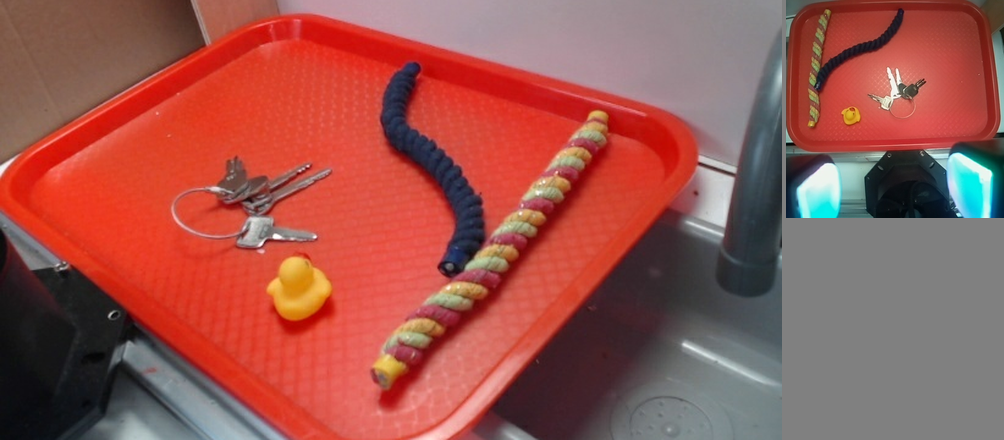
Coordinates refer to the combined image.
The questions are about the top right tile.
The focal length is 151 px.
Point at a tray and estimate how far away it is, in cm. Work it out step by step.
Location: (956, 68)
Opposite edges: (787, 77), (996, 73)
Size in pixels = √((996 − 787)² + (77 − 73)²) = 209 px
True size ≈ 40.5 cm
Distance from the camera = focal length × true size / size in pixels = 151 × 40.5 / 209 = 29.3 cm
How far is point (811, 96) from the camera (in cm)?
27.0
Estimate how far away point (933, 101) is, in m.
0.289
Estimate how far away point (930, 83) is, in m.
0.292
